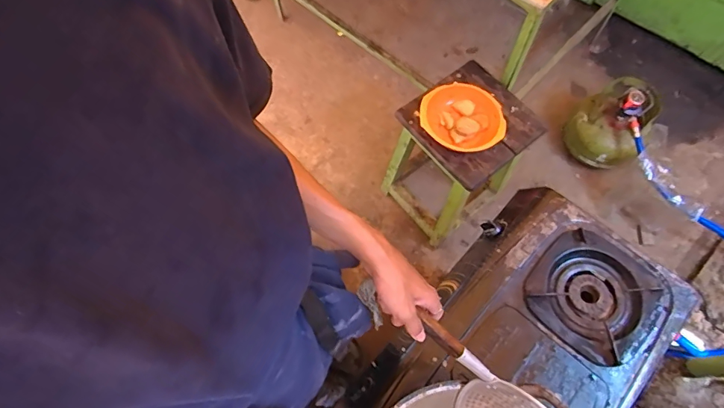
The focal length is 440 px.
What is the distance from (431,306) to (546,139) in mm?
1326

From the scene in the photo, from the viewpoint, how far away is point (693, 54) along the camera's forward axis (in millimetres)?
1644

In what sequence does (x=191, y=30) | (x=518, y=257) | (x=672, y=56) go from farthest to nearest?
(x=672, y=56) > (x=518, y=257) > (x=191, y=30)

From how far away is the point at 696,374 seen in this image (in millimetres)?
1276

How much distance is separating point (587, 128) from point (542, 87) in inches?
14.97

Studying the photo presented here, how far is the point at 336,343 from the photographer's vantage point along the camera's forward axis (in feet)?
1.88

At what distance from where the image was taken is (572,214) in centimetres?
88.4

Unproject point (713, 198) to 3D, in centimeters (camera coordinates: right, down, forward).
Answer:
(127.6, -2.0, 159.1)

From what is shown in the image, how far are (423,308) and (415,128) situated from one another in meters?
0.65

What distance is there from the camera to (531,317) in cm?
80.4

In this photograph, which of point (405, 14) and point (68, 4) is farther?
point (405, 14)

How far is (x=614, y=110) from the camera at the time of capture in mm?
1426

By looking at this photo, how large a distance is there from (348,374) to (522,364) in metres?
0.67

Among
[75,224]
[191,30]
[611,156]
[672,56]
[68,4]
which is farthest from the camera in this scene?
[672,56]

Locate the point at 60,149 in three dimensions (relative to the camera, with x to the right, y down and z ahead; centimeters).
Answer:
(-13.0, -2.4, 19.0)

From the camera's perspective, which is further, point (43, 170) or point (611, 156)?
point (611, 156)

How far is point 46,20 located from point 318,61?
1.78m

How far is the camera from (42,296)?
0.643ft

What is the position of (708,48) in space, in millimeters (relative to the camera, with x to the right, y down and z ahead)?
(1263, -567, 1599)

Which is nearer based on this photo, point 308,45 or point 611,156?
point 611,156

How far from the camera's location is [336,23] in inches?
63.29

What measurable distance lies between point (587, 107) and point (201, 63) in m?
1.57

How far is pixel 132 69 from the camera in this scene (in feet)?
0.70
